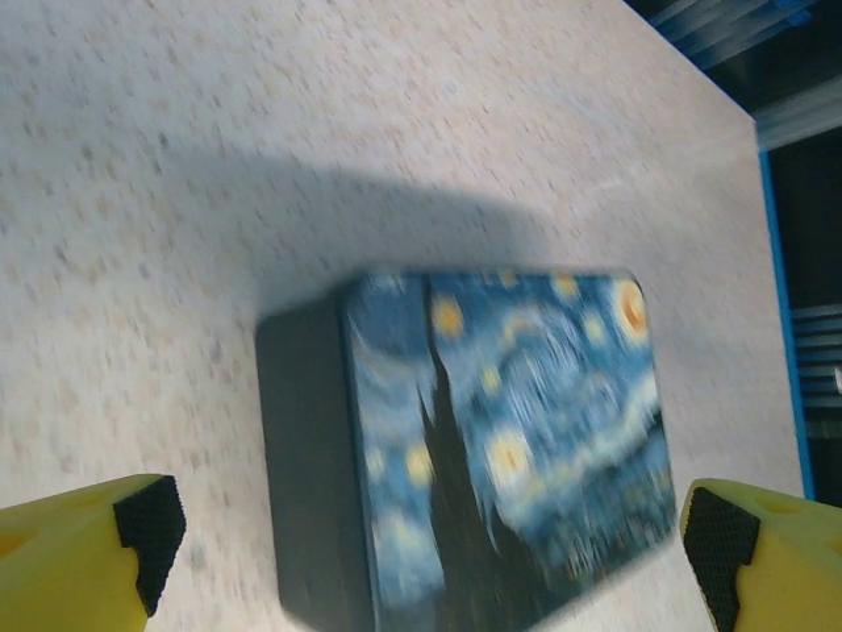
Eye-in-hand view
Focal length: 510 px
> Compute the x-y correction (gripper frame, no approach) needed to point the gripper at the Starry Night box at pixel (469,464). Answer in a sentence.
The alignment correction needed for the Starry Night box at pixel (469,464) in the gripper's own frame is 1.3 cm to the right and 4.6 cm down.
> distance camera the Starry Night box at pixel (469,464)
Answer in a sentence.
The distance from the camera to the Starry Night box is 16.7 cm.
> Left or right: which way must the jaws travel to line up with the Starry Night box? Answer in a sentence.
The lateral correction needed for the Starry Night box is to the right.
